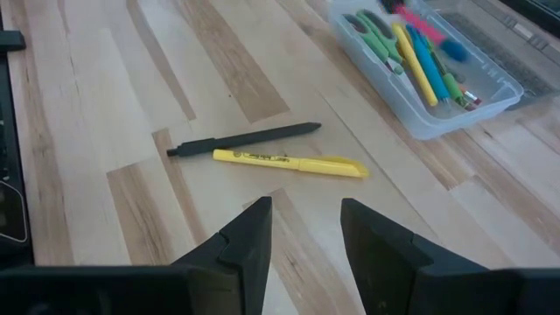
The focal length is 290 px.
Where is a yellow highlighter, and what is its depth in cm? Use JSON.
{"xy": [331, 165], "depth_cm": 25.2}
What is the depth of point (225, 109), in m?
0.284
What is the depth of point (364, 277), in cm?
8.4
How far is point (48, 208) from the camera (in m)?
0.210
